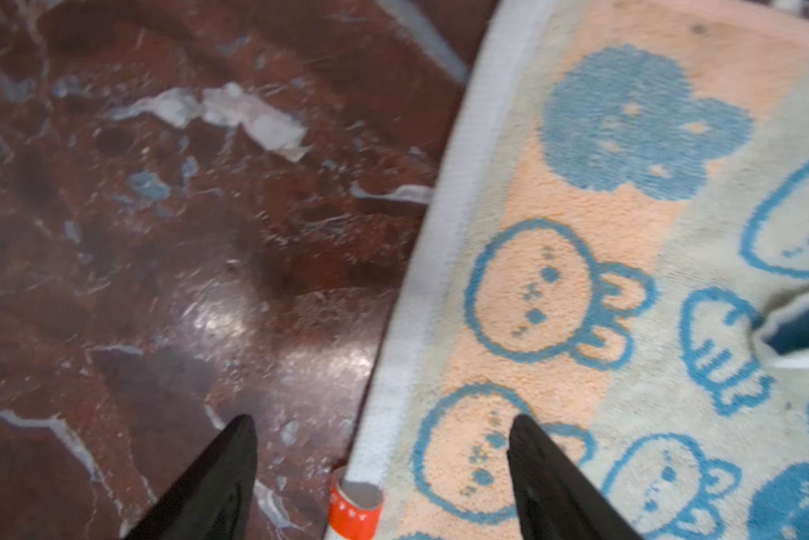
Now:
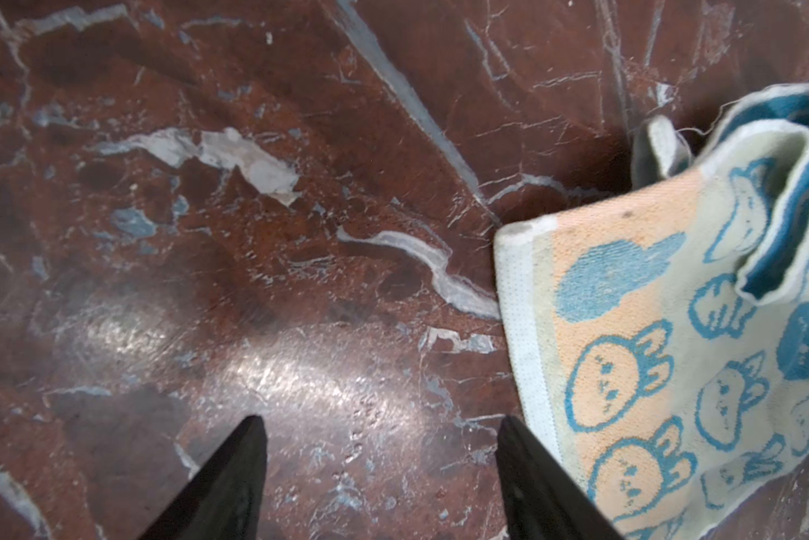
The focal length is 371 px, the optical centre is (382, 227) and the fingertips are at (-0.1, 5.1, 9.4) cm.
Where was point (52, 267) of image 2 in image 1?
[82, 231]
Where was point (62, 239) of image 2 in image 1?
[87, 204]
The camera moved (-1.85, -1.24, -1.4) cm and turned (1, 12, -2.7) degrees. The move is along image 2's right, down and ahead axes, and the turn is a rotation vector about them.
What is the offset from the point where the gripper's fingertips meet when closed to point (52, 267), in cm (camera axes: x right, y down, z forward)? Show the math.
Same point in image 1: (82, 231)
Lens distortion: small
Corrected for the turn = (82, 231) rotated by (-1, -12, 2.7) degrees = (-75, 220)
Disparity in x = -75 - 52 = -127 px
Pixels from centre = -75 - 382 = -457 px
Depth = (focal length * move right - pixels from centre * move ahead) / disparity = (371 * (-1.85) - (-457) * (-1.4)) / (-127) = (-686.35 - 639.8) / (-127) = -1326.15 / (-127) = 10.4 cm
Right of the camera = (x - centre x) * depth / focal length = (52 - 382) * 10.4 / 371 = -9.3 cm
Down from the camera = (y - centre y) * depth / focal length = (267 - 227) * 10.4 / 371 = 1.1 cm
Offset = (right, down, depth) - fingertips = (-9.3, 1.1, 10.4) - (-0.1, 5.1, 9.4) = (-9.2, -4.0, 1.0) cm
Between the fingers? no
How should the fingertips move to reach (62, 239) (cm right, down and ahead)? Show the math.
Same point in image 1: (87, 204)
Lens distortion: small
Corrected for the turn = (87, 204) rotated by (-1, -12, 2.7) degrees = (-65, 187)
Disparity in x = -65 - 62 = -127 px
Pixels from centre = -65 - 382 = -447 px
Depth = (focal length * move right - pixels from centre * move ahead) / disparity = (371 * (-1.85) - (-447) * (-1.4)) / (-127) = (-686.35 - 625.8) / (-127) = -1312.15 / (-127) = 10.3 cm
Right of the camera = (x - centre x) * depth / focal length = (62 - 382) * 10.3 / 371 = -8.9 cm
Down from the camera = (y - centre y) * depth / focal length = (239 - 227) * 10.3 / 371 = 0.3 cm
Offset = (right, down, depth) - fingertips = (-8.9, 0.3, 10.3) - (-0.1, 5.1, 9.4) = (-8.8, -4.8, 0.9) cm
Between the fingers? no
